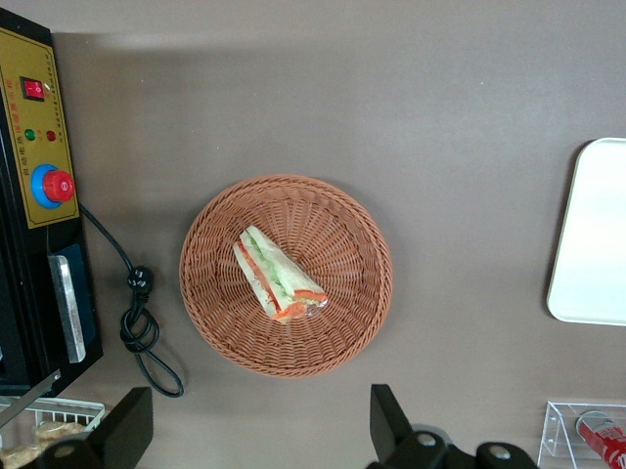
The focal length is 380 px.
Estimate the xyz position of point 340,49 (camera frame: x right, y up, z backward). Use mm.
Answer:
(34, 256, -509)

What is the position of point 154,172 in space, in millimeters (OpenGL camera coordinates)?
(-237, 98, -554)

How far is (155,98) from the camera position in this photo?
0.53 metres

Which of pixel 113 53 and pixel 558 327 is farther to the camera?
pixel 558 327

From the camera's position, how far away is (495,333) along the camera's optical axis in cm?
57.5

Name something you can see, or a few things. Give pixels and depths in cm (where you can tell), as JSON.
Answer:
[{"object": "basket", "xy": [341, 323], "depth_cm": 55.8}, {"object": "black cable", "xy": [137, 313]}, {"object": "tray", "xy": [591, 235], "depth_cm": 53.7}]

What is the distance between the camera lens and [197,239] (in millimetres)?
521

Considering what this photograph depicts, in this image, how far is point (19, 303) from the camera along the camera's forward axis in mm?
454

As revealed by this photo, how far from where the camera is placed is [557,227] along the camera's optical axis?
1.770ft

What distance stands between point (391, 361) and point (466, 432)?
175 millimetres

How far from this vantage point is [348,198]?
1.640 ft

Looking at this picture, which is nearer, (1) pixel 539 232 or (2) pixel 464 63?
(2) pixel 464 63

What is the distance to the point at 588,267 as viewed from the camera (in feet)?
1.79

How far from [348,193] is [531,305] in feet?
1.05

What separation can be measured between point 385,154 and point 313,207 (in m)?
0.13

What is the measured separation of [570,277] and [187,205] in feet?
1.88

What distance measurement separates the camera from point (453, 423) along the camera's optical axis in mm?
608

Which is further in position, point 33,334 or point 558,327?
point 558,327
